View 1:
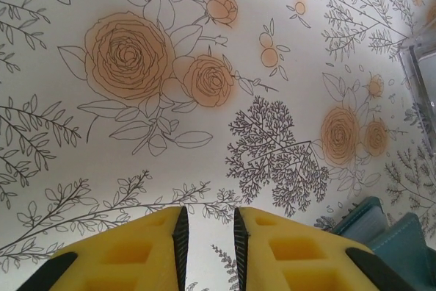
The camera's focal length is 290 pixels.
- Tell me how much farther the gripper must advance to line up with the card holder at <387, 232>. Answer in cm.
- 5.3 centimetres or so.
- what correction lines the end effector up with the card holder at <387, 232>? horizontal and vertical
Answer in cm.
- Move the gripper 10.7 centimetres to the right and 6.7 centimetres down.
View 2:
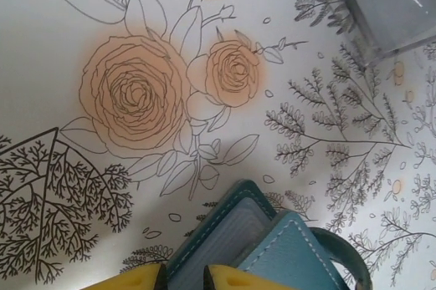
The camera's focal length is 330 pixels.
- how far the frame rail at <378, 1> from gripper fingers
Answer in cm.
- 14.7 centimetres.
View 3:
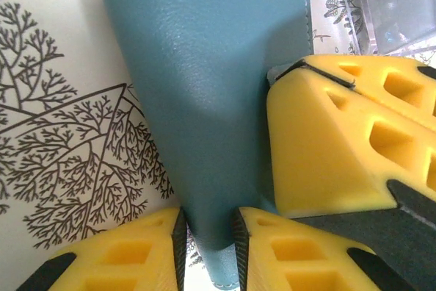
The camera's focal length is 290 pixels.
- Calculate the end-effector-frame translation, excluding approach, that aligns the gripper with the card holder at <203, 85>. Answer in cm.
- Adjust 0.2 centimetres to the left and 4.6 centimetres up.
